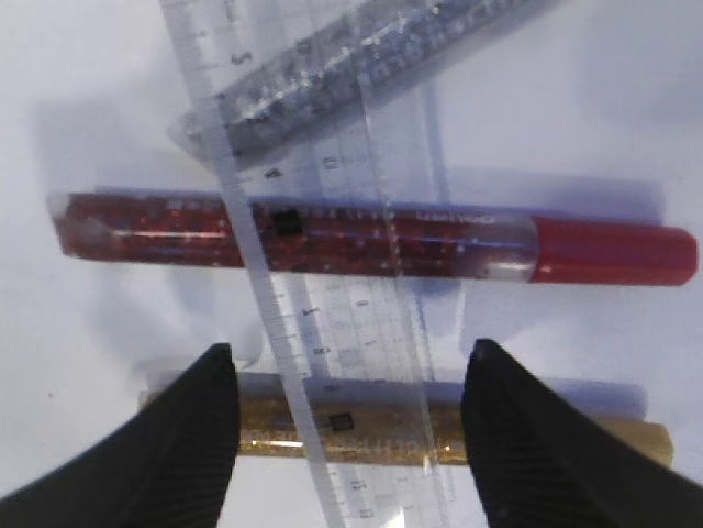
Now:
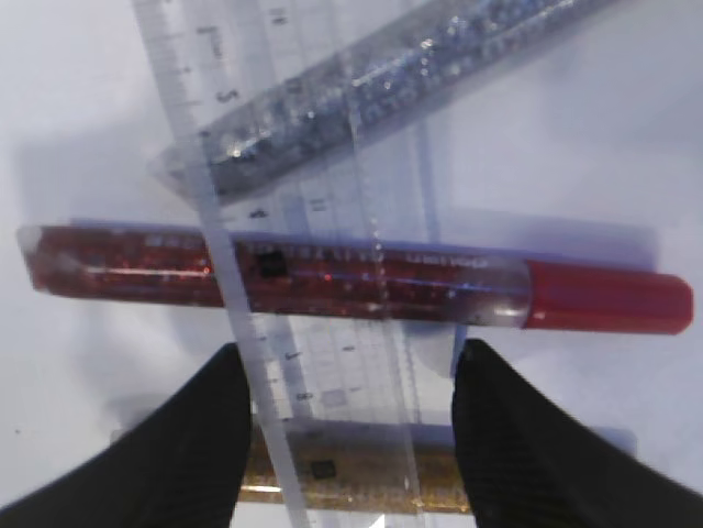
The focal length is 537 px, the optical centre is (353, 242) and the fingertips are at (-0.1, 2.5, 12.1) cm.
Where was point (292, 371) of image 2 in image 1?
[309, 326]
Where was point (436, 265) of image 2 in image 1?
[445, 222]
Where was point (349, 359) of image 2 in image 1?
[363, 313]
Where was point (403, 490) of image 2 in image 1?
[418, 442]
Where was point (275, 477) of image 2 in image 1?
[296, 432]
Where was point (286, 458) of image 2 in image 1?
[305, 412]
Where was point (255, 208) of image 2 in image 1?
[270, 168]
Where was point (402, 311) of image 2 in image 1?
[413, 267]
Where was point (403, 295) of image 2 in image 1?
[413, 251]
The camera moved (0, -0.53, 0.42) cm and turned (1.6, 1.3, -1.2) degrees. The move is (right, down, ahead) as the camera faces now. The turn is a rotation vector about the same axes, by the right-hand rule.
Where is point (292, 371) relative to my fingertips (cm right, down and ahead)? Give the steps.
In image 1: (309, 326)
Lens distortion: small
Corrected for the turn = (309, 326) rotated by (-1.6, -1.3, 1.2) degrees = (295, 341)
Parallax in y = 341 - 371 = -30 px
Pixels from centre = 341 - 242 = 99 px
Depth = (focal length × move down - pixels from centre × move ahead) / parallax = (537 × (-0.53) - 99 × 0.42) / (-30) = (-284.61 - 41.58) / (-30) = -326.19 / (-30) = 10.9 cm
Right of the camera = (x - centre x) × depth / focal length = (292 - 353) × 10.9 / 537 = -1.2 cm
Down from the camera = (y - centre y) × depth / focal length = (371 - 242) × 10.9 / 537 = 2.6 cm
Offset = (right, down, depth) - fingertips = (-1.2, 2.6, 10.9) - (-0.1, 2.5, 12.1) = (-1.1, 0.1, -1.2) cm
Would closing now pinch that exact spot? yes
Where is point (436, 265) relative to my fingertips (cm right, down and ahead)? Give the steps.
In image 1: (445, 222)
Lens distortion: small
Corrected for the turn = (445, 222) rotated by (-1.6, -1.3, 1.2) degrees = (433, 239)
Parallax in y = 239 - 265 = -26 px
Pixels from centre = 239 - 242 = -3 px
Depth = (focal length × move down - pixels from centre × move ahead) / parallax = (537 × (-0.53) - (-3) × 0.42) / (-26) = (-284.61 - (-1.26)) / (-26) = -283.35 / (-26) = 10.9 cm
Right of the camera = (x - centre x) × depth / focal length = (436 - 353) × 10.9 / 537 = 1.7 cm
Down from the camera = (y - centre y) × depth / focal length = (265 - 242) × 10.9 / 537 = 0.5 cm
Offset = (right, down, depth) - fingertips = (1.7, 0.5, 10.9) - (-0.1, 2.5, 12.1) = (1.8, -2.0, -1.2) cm
Would closing now pinch that exact spot? no
